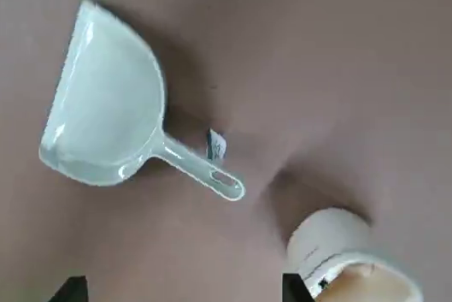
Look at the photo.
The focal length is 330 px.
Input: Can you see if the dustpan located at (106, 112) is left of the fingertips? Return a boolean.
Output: True
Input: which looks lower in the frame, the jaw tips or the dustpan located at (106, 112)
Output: The jaw tips
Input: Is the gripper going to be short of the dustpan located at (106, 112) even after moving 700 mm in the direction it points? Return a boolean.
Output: False
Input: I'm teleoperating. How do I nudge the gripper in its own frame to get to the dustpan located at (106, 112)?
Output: 136 mm to the left, then 86 mm up, then 330 mm forward
